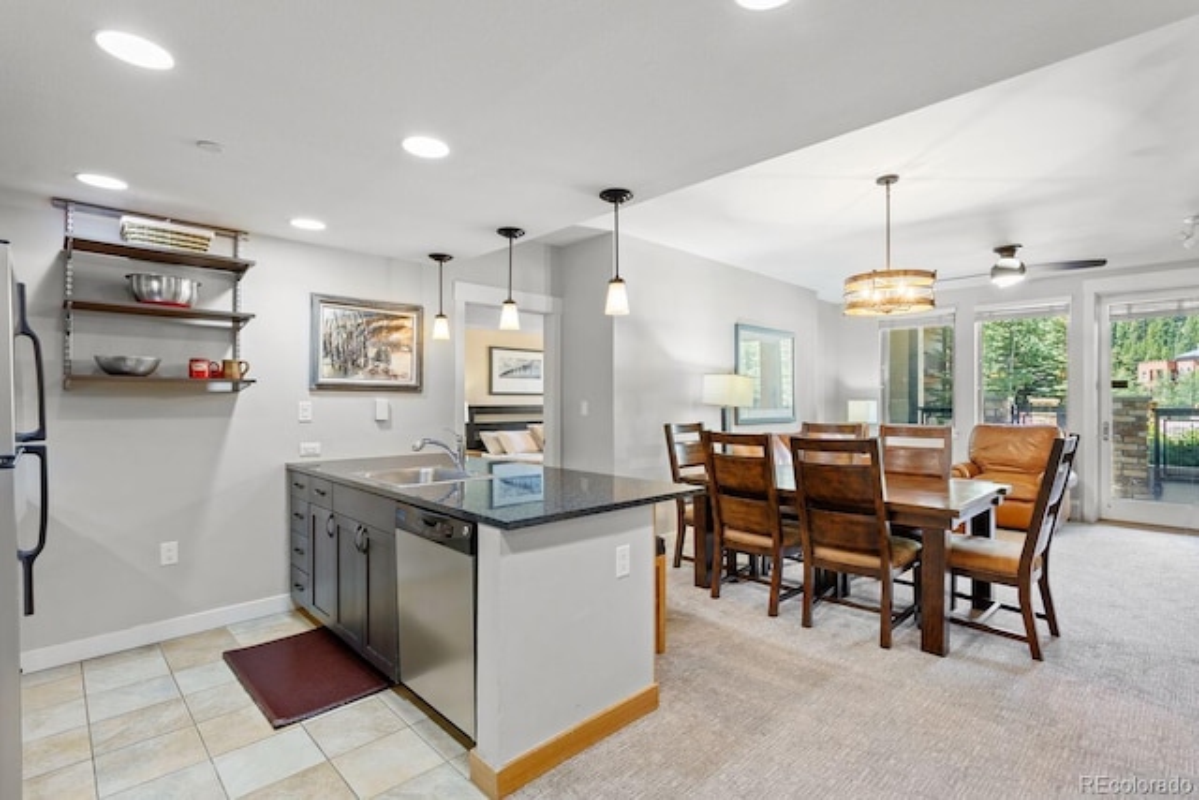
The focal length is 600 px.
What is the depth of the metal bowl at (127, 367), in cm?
281.6
